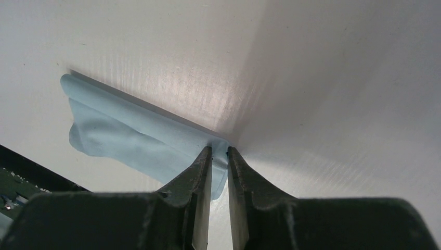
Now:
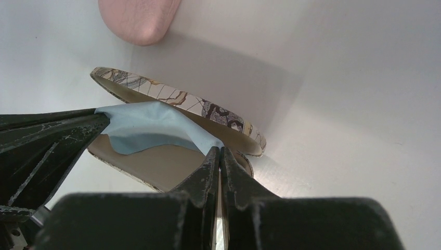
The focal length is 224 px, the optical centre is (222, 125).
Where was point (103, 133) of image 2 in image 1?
out of view
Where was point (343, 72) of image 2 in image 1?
out of view
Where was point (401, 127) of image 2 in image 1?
out of view
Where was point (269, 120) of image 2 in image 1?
out of view
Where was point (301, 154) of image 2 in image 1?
out of view
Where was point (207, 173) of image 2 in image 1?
on the gripper
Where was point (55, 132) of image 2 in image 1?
out of view
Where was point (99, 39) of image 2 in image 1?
out of view
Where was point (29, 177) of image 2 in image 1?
out of view
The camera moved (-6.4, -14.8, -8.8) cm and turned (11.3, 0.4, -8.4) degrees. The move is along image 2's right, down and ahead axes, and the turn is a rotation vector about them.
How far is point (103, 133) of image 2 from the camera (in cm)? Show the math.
Same point in image 1: out of view, so can't triangulate
Depth by eye ≈ 20.1 cm
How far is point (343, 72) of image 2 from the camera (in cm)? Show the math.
Same point in image 1: out of view, so can't triangulate
Depth by eye ≈ 16.1 cm
